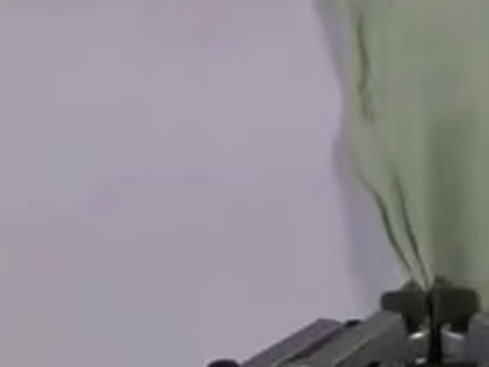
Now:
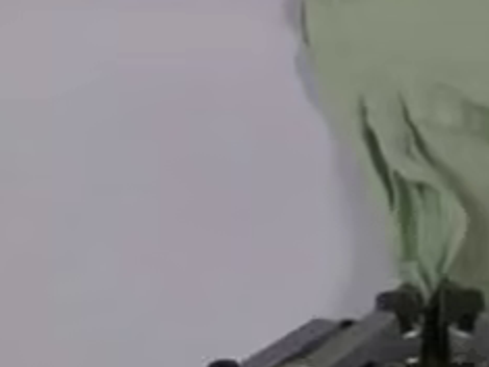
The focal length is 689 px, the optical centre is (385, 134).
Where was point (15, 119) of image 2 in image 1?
out of view
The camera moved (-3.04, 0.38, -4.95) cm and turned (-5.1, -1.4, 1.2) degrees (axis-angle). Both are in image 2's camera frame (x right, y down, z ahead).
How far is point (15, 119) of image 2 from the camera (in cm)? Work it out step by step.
In image 1: out of view, so can't triangulate
Depth by eye ≈ 37.3 cm
